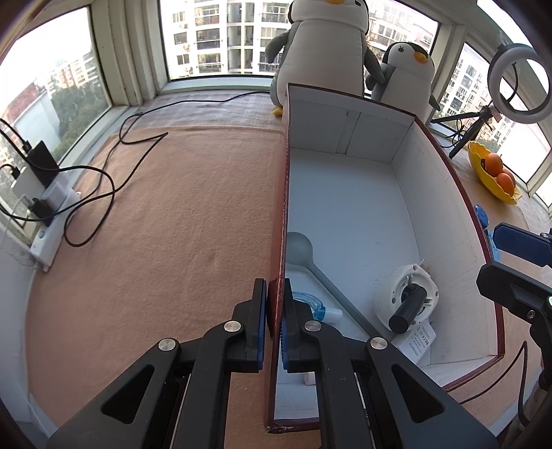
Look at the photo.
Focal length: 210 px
[INFO] range to the point at column 96, row 304: 16 centimeters
[INFO] range to the point at column 176, row 292: 18 centimeters
[INFO] range to the point at column 260, row 110: 36 centimeters
[INFO] range to the point at column 214, row 349: 7 centimeters
